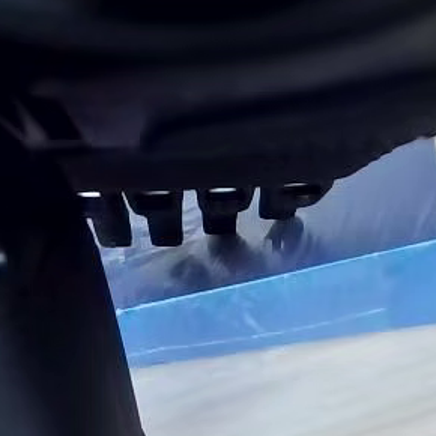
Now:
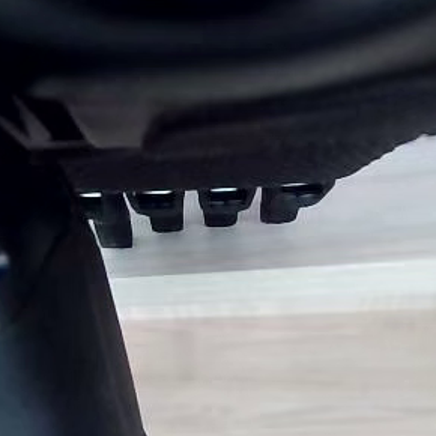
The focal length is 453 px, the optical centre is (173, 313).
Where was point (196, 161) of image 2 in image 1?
on the gripper
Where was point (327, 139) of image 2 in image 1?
on the gripper
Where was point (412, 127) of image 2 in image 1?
on the gripper
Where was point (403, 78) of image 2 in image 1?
on the gripper
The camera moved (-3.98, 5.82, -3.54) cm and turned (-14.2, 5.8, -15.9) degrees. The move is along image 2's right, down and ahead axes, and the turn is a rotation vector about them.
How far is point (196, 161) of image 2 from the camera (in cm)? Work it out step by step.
Same point in image 1: it moves with the camera, so can't triangulate
Depth ~ 6.8 cm
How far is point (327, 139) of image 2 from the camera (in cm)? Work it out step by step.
Same point in image 1: it moves with the camera, so can't triangulate
Depth ~ 5.9 cm
